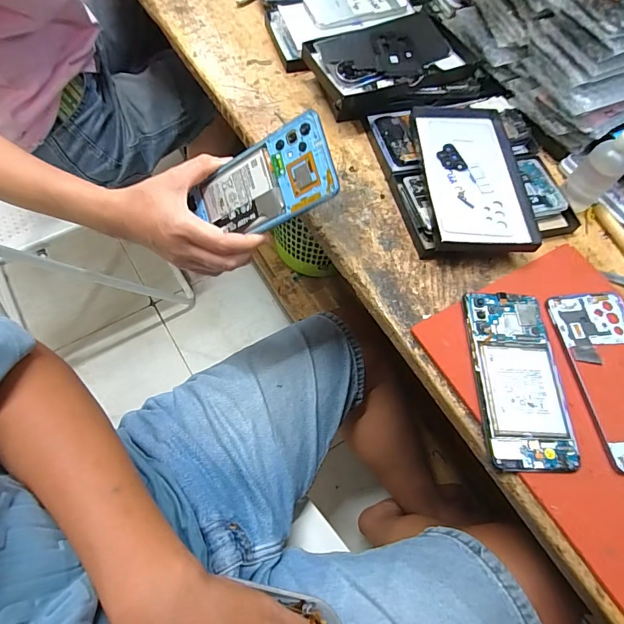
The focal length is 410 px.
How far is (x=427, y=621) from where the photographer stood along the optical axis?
34.5 cm

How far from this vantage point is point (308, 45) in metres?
0.483

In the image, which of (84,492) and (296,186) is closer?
(84,492)

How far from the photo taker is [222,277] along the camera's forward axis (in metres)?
1.163

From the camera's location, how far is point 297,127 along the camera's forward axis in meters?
0.345

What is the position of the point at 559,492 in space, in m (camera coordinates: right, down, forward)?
(0.188, 0.139, 0.315)

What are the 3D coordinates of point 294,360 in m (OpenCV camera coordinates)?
(-0.026, 0.067, 0.541)

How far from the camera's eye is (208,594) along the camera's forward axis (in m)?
0.257

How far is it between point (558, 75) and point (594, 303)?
23.4cm

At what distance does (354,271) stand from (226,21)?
1.328ft

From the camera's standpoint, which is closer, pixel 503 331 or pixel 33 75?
pixel 503 331

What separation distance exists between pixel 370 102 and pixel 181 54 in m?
0.256

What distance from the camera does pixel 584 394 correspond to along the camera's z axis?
357 mm

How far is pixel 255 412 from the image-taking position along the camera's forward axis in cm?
48.5

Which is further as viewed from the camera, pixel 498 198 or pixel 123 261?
pixel 123 261

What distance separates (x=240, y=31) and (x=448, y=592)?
68.0 centimetres

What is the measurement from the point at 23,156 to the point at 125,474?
0.330 m

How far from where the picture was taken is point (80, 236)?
1.110 meters

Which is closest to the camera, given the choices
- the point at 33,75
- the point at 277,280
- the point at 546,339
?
the point at 546,339

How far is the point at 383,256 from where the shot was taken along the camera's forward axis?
0.411 meters

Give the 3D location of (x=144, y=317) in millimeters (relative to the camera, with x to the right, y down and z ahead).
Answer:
(-469, 19, 1099)

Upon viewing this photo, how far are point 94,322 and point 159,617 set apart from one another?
98.2 cm

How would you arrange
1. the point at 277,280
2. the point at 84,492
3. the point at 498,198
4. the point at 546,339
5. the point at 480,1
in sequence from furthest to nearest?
the point at 277,280 → the point at 480,1 → the point at 498,198 → the point at 546,339 → the point at 84,492
